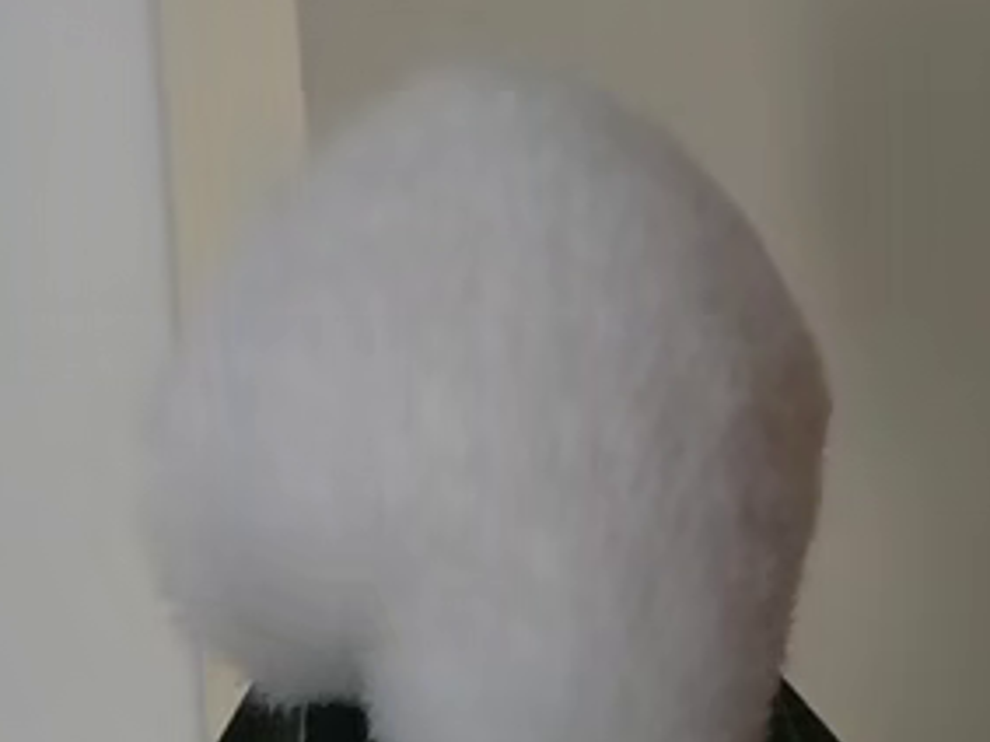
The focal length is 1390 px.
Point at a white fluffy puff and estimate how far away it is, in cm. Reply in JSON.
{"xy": [488, 439], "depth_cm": 5.9}
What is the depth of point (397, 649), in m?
0.064
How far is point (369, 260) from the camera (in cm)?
6.5
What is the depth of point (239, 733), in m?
0.072
